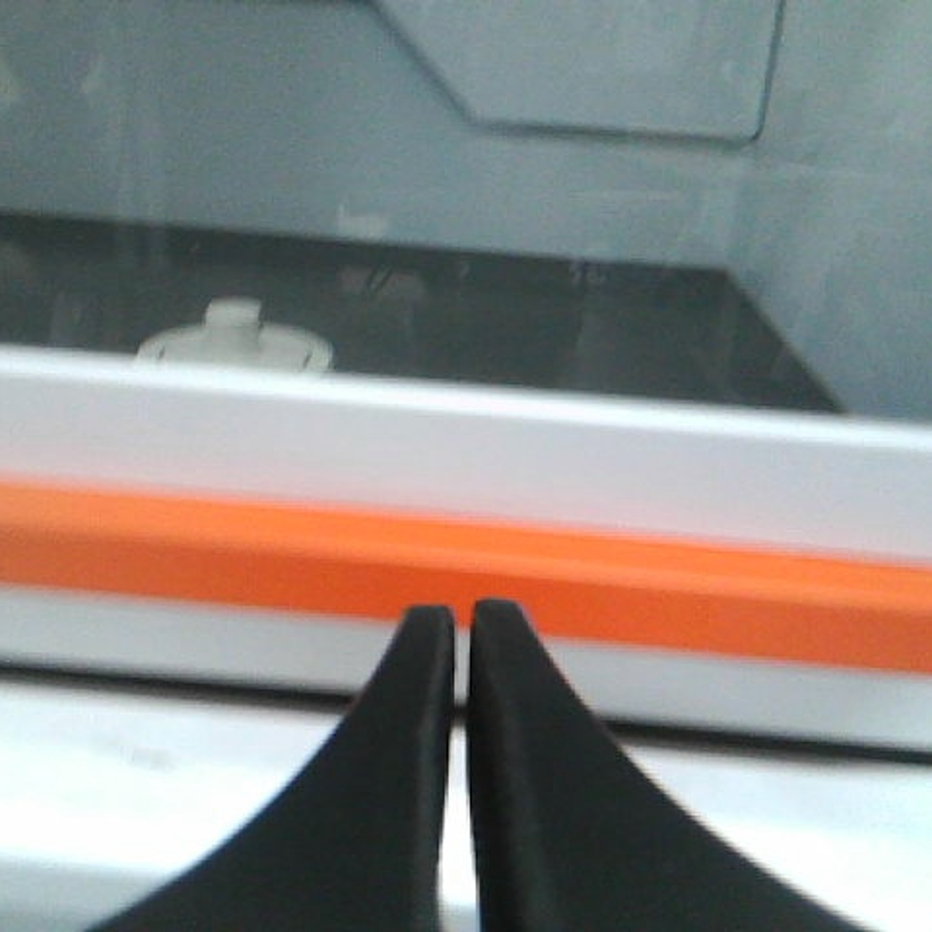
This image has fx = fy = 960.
**Question:** Along the viewing direction, how far away is the orange bar in centimetres? Round it. Number only.
**Answer:** 26

**Question:** Does the orange bar lie on the left-hand or right-hand side of the gripper?
**Answer:** left

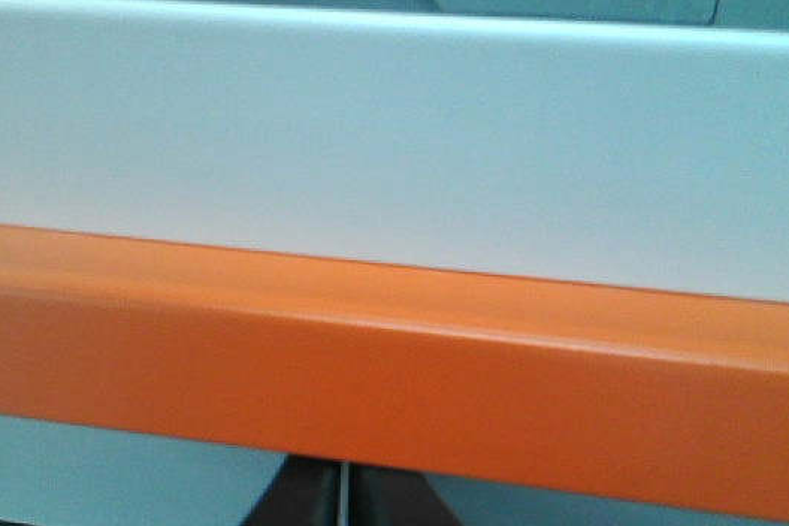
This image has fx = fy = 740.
**Question:** Along the viewing direction, how far away is the orange bar in centimetres? Round it. Number only.
**Answer:** 9

**Question:** Does the orange bar lie on the left-hand or right-hand side of the gripper?
**Answer:** right

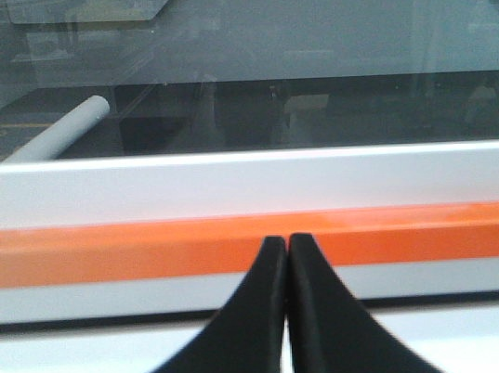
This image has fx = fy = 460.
**Question:** Along the viewing direction, how far away is the orange bar in centimetres? Round it. Number only.
**Answer:** 24

**Question:** Does the orange bar lie on the left-hand or right-hand side of the gripper?
**Answer:** left

